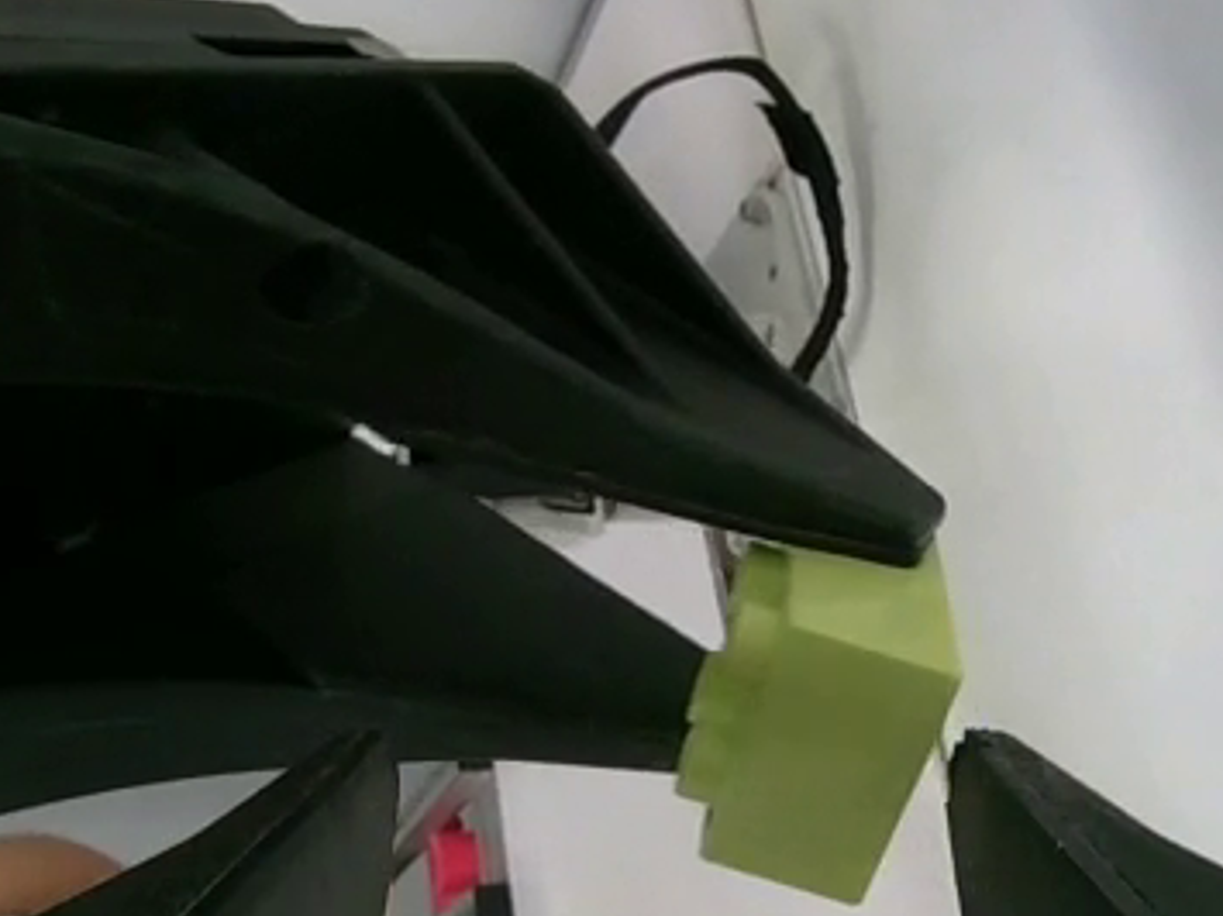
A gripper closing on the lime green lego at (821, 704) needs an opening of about 1.0 inches.
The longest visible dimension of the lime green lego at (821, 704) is 1.5 inches.
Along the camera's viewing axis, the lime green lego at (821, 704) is 5.7 inches out.
